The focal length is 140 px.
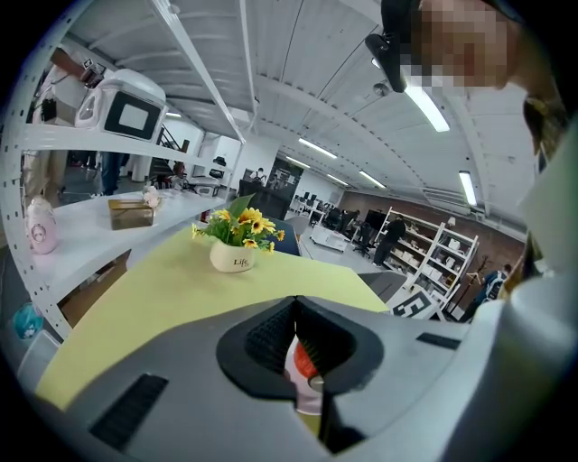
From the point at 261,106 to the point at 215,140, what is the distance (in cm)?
229.8

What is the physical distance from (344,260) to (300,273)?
10.064 ft

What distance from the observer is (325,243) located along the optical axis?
3579 millimetres

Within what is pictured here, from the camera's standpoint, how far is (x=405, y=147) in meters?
2.11

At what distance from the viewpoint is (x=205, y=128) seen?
1.29 metres

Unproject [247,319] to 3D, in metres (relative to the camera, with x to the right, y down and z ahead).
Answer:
(-0.023, 0.048, 0.064)

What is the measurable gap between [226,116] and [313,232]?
324.7cm

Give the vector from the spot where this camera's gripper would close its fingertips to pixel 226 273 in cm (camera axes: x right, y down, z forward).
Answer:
(-17.7, 6.2, 21.7)

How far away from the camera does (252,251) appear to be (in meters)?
0.37

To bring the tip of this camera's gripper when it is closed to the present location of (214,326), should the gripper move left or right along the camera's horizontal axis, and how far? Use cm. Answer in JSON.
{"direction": "left", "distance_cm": 4.8}

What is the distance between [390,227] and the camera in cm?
346.8

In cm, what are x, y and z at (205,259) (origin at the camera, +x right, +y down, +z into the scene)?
(-24.0, 8.4, 34.2)

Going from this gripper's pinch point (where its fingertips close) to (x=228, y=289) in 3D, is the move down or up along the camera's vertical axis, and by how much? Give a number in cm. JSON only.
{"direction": "down", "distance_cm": 8.4}

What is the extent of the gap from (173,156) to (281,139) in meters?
4.97

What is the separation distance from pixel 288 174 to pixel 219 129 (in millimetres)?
3810

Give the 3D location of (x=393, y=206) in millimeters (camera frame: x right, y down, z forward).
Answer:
(3746, -865, 4284)

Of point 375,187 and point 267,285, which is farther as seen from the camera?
point 375,187

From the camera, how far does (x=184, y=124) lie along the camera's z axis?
3.40 metres

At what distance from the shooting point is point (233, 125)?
3.368 ft

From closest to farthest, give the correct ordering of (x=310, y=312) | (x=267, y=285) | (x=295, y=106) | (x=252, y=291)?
1. (x=310, y=312)
2. (x=252, y=291)
3. (x=267, y=285)
4. (x=295, y=106)

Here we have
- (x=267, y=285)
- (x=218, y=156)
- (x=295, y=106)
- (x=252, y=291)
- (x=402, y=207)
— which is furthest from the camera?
(x=218, y=156)

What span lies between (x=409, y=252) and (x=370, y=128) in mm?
3684

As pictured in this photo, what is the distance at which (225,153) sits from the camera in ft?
14.98

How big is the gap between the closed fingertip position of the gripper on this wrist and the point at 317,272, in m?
0.45

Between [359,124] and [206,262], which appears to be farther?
[359,124]

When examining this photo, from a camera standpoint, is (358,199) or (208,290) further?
(358,199)

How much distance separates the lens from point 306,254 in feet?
8.92
